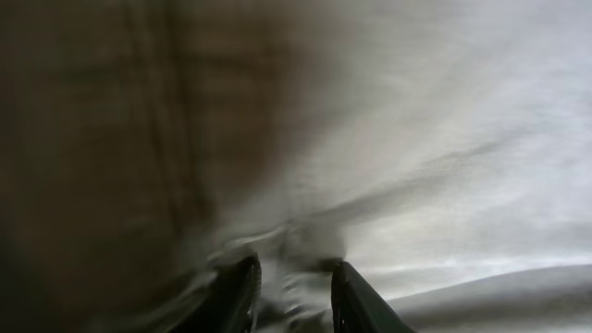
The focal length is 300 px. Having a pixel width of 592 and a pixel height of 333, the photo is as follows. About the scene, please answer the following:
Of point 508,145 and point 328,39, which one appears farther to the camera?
point 508,145

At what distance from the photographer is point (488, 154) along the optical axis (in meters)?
0.10

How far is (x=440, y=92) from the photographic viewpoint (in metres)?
0.09

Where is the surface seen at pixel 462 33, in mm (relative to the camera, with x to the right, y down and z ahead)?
(47, -38, 84)

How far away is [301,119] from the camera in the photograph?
0.280 ft

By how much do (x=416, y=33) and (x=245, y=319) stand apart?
0.09m

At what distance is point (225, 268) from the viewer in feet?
0.34

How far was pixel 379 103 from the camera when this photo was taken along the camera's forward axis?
88 mm

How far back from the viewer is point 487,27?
3.36 inches

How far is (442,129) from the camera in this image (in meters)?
0.10

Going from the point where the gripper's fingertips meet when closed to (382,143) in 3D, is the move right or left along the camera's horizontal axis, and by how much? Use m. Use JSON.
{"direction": "right", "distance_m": 0.027}

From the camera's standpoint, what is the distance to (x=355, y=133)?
0.298 feet

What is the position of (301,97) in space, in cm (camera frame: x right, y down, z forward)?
(0.1, -1.9, 8.3)

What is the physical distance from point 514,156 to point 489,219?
0.085ft

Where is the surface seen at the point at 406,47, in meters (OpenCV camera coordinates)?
(0.030, -0.033, 0.082)

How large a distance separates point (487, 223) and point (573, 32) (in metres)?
0.07

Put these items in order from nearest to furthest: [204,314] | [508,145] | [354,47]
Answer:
[204,314] < [354,47] < [508,145]

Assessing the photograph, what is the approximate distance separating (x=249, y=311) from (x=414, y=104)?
0.258ft

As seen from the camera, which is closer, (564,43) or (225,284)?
(225,284)

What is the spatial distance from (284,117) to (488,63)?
2.53 inches

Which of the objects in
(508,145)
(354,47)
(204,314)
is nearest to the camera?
(204,314)

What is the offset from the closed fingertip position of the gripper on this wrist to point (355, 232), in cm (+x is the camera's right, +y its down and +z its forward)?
(2.1, -1.1, 0.8)

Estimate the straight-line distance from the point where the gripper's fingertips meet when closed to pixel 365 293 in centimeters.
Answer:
3.1

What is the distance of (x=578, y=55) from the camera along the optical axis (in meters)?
0.10
